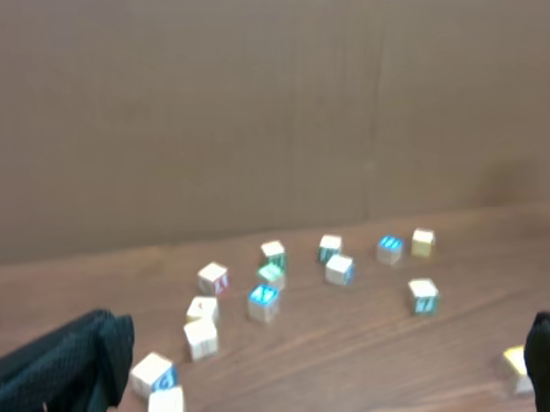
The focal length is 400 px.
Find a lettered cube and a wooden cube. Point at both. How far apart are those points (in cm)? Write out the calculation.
Lettered cube: at (153, 374), depth: about 39.9 cm
Wooden cube: at (212, 275), depth: about 55.0 cm
Gap in the image plane: about 7.3 cm
Depth gap = 55.0 - 39.9 = 15.1 cm
Straight-line distance = sqrt(gap in the image plane^2 + depth gap^2) = sqrt(7.3^2 + 15.1^2) = 16.8 cm
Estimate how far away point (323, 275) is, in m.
0.603
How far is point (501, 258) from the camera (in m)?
0.654
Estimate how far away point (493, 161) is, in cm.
79.7
